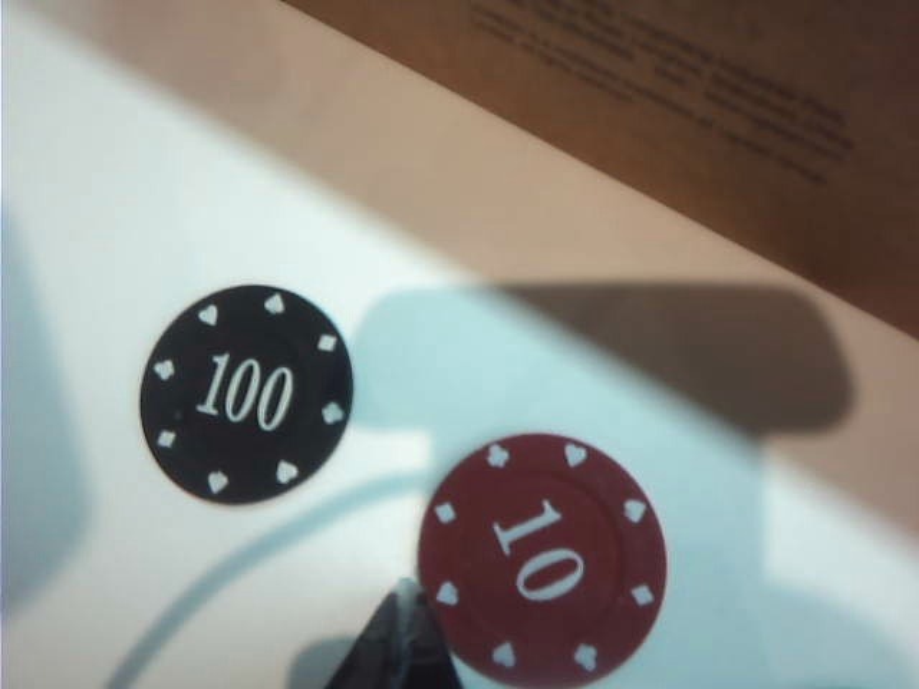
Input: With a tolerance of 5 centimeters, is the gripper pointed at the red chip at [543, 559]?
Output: yes
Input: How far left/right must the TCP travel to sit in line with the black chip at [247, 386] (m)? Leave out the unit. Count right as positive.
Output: -0.030
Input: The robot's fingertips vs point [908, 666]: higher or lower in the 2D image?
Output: higher
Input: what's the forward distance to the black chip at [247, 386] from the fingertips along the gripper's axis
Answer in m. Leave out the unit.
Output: 0.031
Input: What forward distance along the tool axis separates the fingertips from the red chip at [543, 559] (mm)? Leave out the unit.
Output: 8
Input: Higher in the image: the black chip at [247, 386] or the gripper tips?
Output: the black chip at [247, 386]
